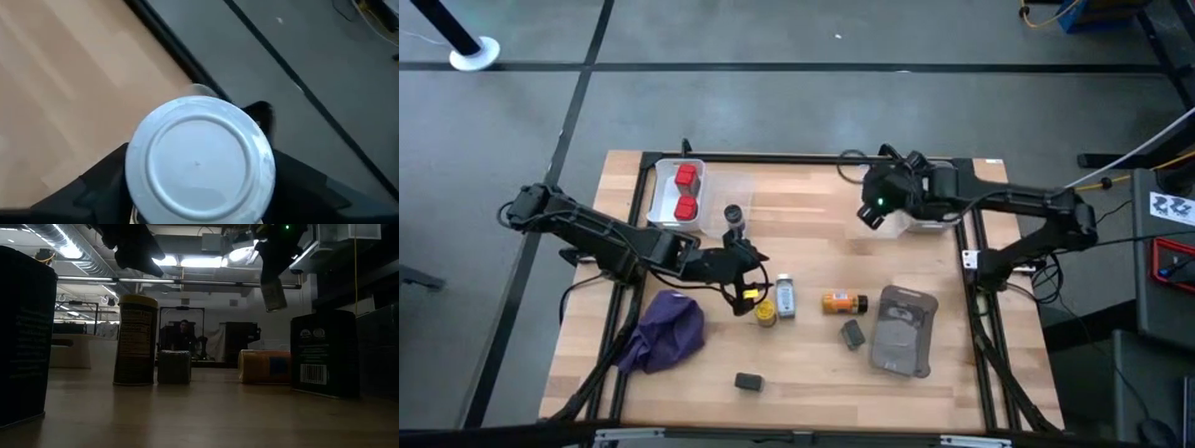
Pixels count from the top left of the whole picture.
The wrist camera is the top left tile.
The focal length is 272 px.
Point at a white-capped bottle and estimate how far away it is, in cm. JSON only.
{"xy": [199, 168], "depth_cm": 8.3}
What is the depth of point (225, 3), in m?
1.950
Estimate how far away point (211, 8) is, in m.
1.885
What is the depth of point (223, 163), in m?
0.083
